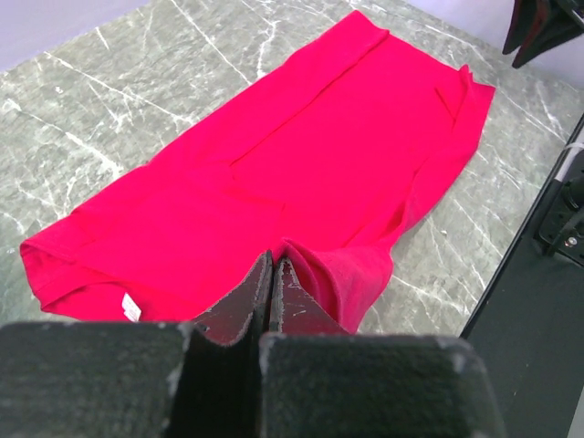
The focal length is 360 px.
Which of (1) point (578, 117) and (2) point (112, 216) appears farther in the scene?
(1) point (578, 117)

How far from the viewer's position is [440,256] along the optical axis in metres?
0.43

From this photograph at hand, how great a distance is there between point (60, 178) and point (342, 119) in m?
0.38

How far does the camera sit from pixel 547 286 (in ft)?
1.37

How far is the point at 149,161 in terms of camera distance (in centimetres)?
45.2

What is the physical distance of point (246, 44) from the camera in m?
0.59

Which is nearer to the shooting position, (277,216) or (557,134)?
(277,216)

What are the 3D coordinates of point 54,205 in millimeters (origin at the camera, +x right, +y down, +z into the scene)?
(-279, -18, 418)

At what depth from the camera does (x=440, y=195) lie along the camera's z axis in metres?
0.47

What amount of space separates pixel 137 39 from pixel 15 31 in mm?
161

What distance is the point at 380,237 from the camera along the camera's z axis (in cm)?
42.6

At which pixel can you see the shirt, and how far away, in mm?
(301, 165), 469 mm

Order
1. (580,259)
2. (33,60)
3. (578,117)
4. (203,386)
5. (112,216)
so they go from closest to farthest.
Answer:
(203,386), (112,216), (580,259), (33,60), (578,117)

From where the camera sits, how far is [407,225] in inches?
17.25

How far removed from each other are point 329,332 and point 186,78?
0.55 meters

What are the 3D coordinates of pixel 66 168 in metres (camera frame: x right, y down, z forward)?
(-0.282, -0.067, 0.445)

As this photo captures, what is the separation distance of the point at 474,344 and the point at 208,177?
35.4cm

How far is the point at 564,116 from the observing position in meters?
0.57
